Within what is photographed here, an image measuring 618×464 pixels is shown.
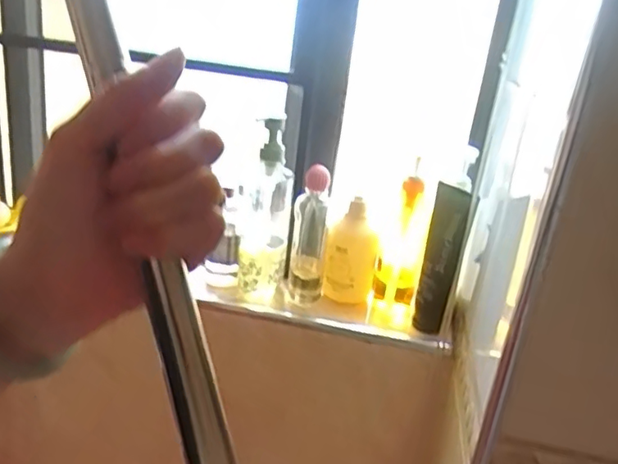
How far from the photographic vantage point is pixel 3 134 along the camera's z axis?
3.377 feet

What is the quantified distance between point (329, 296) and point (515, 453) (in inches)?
14.86

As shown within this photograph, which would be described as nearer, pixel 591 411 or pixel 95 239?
pixel 95 239

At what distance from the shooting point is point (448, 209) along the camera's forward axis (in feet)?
2.471

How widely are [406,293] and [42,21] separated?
70.1 cm

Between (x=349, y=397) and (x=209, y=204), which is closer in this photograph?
(x=209, y=204)

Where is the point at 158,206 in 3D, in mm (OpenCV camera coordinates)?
(-65, -11, 253)

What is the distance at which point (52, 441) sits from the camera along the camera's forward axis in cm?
106.2

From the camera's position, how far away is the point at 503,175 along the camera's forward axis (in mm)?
798

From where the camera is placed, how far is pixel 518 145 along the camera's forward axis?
0.726 metres

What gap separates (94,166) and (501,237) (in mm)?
639

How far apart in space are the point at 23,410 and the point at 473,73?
95.2 centimetres

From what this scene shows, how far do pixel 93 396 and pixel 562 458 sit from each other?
2.625 feet

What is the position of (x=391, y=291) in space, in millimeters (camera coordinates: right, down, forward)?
(125, 90, 891)

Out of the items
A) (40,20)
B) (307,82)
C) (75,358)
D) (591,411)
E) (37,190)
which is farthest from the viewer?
(75,358)

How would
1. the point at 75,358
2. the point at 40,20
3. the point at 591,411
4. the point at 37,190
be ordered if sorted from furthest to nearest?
the point at 75,358 > the point at 40,20 > the point at 591,411 > the point at 37,190

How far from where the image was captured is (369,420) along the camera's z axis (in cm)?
85.5

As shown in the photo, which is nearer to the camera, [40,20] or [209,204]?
[209,204]

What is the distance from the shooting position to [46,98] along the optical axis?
0.981 metres

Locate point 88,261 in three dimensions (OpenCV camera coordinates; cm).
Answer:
(-9.8, 1.3, 26.1)

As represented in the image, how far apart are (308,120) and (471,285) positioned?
33.2 centimetres

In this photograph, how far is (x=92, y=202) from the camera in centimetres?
25.2

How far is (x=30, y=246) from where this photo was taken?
260 mm
